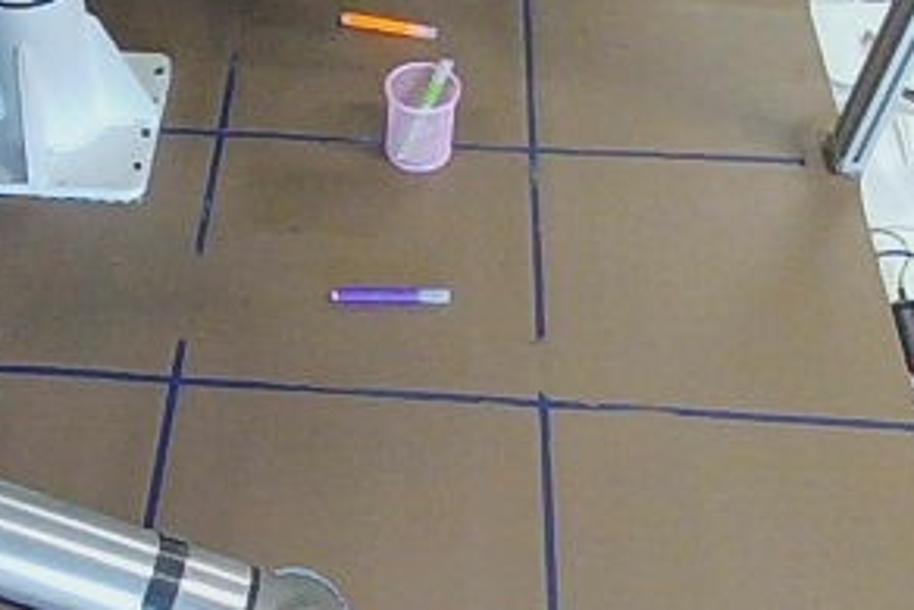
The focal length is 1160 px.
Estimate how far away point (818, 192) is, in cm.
141.8
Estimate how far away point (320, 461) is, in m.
1.194
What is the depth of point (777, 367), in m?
1.266
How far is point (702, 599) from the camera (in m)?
1.105
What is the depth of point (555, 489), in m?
1.179
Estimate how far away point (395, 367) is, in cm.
126.4
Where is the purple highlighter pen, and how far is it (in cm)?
(339, 295), 132.0 cm
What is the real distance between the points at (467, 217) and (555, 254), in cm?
11.7
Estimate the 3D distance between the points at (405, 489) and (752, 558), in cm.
34.5
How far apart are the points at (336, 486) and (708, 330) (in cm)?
46.8
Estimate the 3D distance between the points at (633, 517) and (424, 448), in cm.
22.2
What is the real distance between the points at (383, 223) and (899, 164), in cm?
76.0
